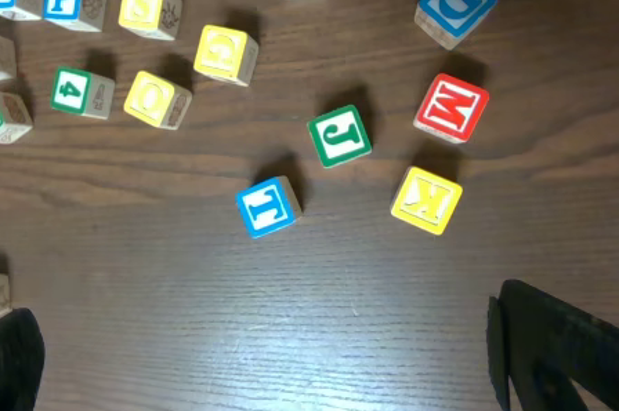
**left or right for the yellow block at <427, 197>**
right

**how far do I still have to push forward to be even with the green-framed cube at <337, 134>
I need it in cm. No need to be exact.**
18 cm

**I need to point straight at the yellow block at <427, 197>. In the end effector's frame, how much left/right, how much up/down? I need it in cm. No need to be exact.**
10 cm right, then 5 cm down

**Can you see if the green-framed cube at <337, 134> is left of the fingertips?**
no

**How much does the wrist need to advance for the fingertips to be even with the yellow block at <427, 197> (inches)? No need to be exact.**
6 in

